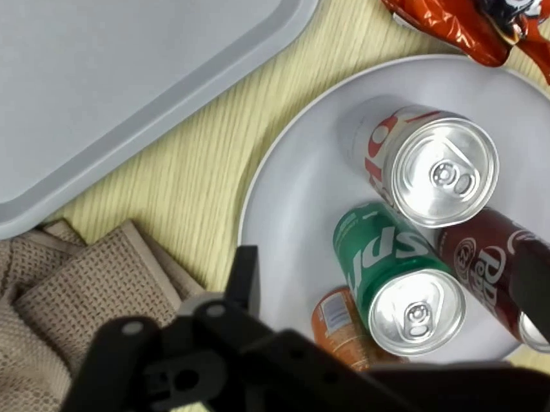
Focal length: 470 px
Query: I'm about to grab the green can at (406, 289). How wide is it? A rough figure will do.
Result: Around 5 cm
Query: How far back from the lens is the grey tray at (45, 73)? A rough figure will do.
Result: Around 28 cm
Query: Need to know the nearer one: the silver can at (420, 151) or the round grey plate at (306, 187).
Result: The silver can
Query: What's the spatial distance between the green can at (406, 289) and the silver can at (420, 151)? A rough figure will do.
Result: Around 7 cm
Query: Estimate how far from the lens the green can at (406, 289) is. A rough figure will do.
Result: Around 24 cm
